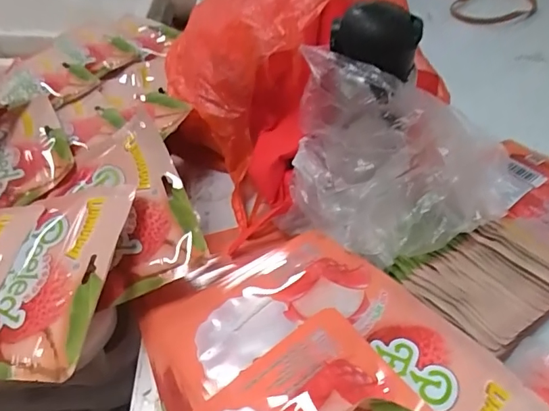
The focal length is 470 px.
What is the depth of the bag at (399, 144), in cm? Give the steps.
Edges: (293, 160), (508, 161)
True size ≈ 18.0 cm
Apparent size = √((508 − 293)² + (161 − 160)²) = 215 px
Distance = focal length × true size / apparent size = 470 × 18.0 / 215 = 39.3 cm
